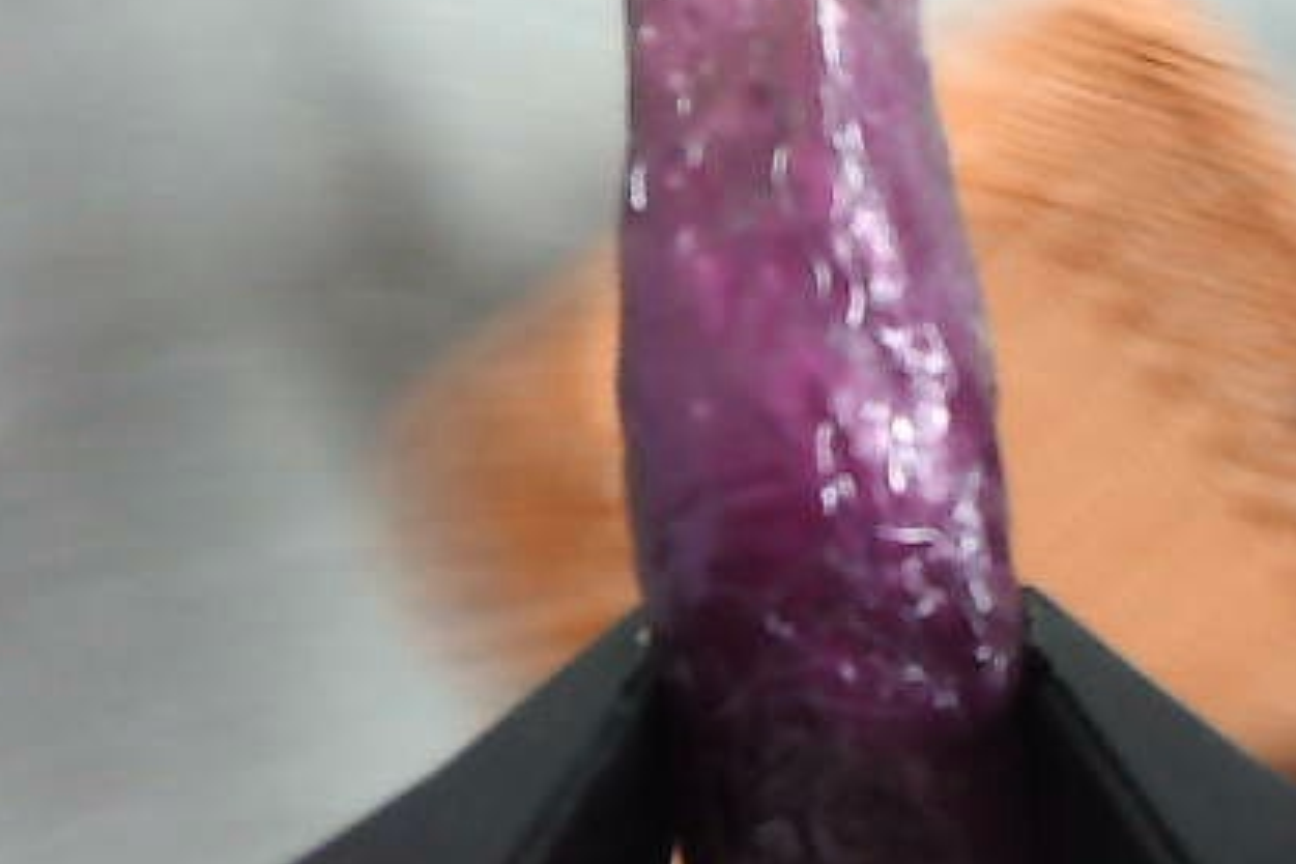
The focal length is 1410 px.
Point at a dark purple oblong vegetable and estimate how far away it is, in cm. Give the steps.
Pixel: (834, 604)
Edges: (622, 381), (983, 337)
Size in the image = sqrt((983 - 622)**2 + (381 - 337)**2) = 364 px
True size ~ 2.8 cm
Distance = focal length * true size / size in the image = 1410 * 2.8 / 364 = 10.8 cm
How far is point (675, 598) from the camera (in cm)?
10.9
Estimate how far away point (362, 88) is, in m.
0.427
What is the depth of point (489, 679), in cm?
36.9
